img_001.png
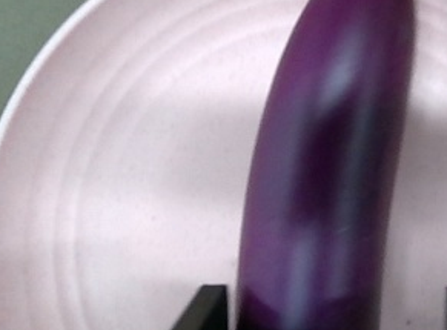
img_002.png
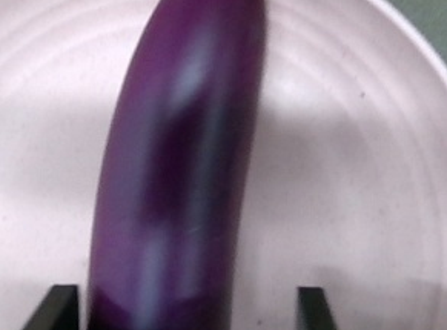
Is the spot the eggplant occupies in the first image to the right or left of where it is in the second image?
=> right
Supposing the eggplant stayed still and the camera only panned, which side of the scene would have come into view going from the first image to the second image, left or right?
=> right
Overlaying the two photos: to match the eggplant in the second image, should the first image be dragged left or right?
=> left
